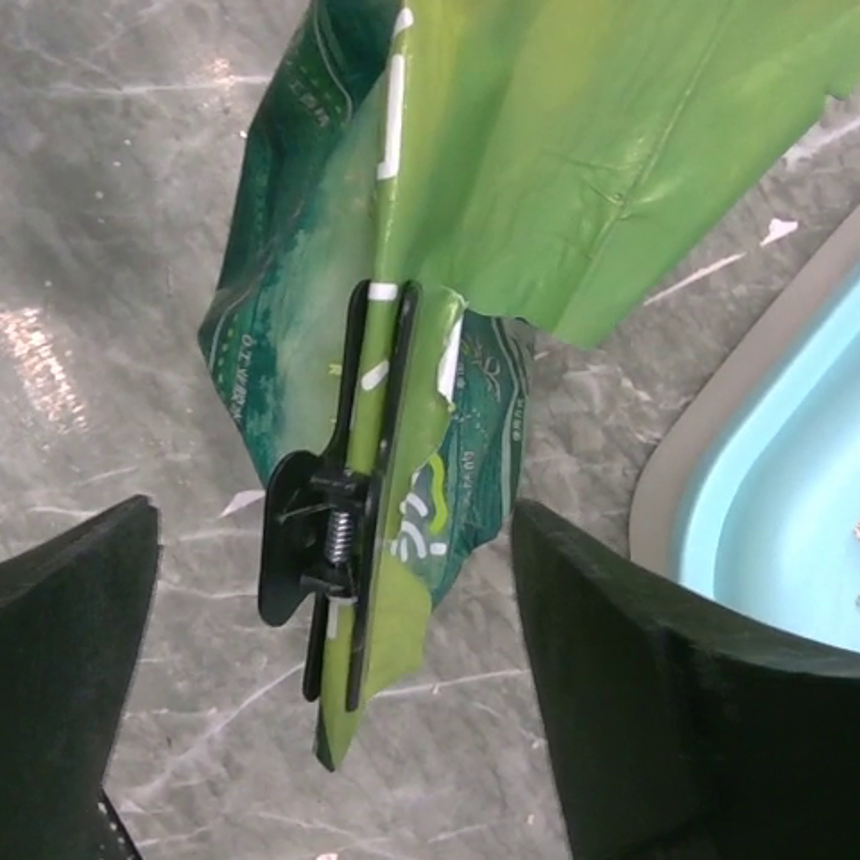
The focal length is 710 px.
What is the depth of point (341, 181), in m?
0.176
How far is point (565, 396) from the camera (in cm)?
34.2
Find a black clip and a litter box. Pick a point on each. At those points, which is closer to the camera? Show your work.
Black clip: at (321, 509), depth ≈ 13.8 cm
Litter box: at (760, 484), depth ≈ 24.9 cm
Depths: 13.8 < 24.9
Closer: black clip
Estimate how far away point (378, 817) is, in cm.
33.6
